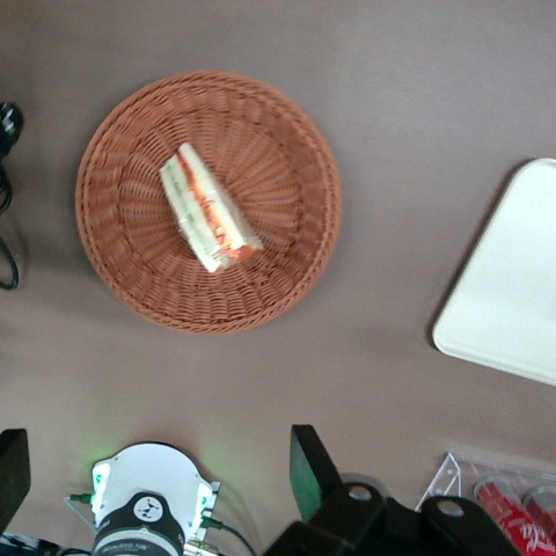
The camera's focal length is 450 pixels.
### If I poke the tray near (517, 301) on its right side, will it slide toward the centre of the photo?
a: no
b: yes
b: yes

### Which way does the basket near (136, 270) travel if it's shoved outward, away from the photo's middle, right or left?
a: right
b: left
b: left

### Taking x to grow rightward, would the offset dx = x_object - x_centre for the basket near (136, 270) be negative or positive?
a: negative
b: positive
a: negative

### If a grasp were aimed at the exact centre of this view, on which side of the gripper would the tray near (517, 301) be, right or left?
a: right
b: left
a: right

